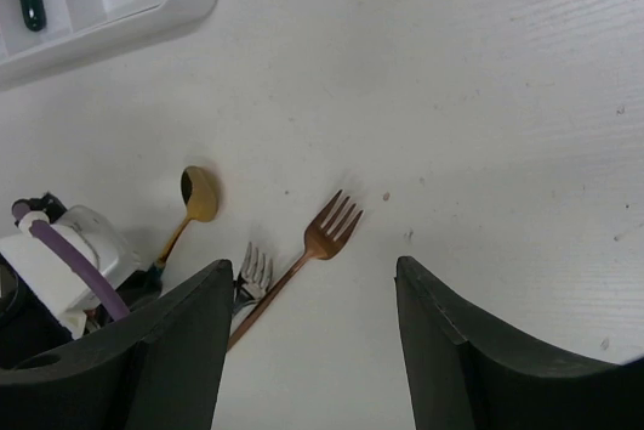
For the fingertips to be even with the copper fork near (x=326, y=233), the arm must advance 11 centimeters.
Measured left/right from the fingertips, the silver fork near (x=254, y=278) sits 5 centimeters left.
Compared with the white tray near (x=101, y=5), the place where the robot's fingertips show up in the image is lower.
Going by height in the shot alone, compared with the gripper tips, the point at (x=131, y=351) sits lower.
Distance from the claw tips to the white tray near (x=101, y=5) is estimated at 31 centimeters.
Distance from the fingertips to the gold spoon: 21 centimeters.
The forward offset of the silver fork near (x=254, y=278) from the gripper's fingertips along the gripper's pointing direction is 10 centimeters.
